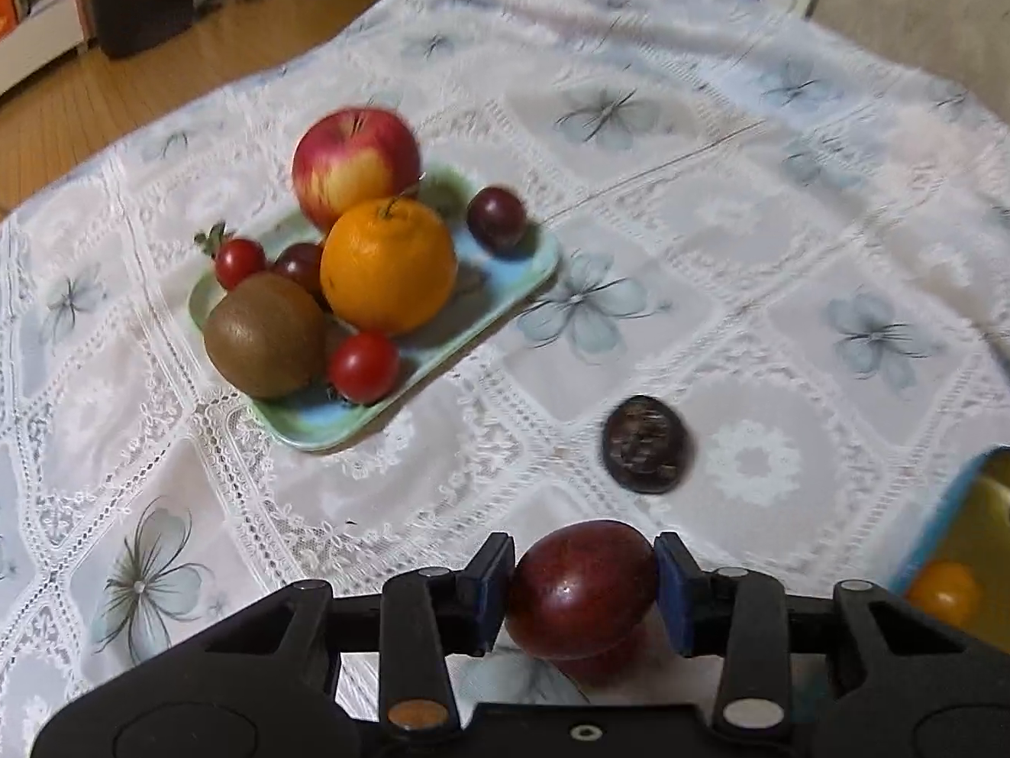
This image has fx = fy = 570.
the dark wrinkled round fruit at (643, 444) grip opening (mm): 39
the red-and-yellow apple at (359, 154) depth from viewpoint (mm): 249
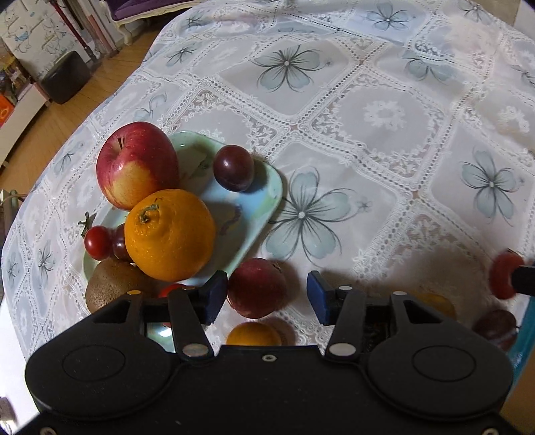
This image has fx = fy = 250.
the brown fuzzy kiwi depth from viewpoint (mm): 155
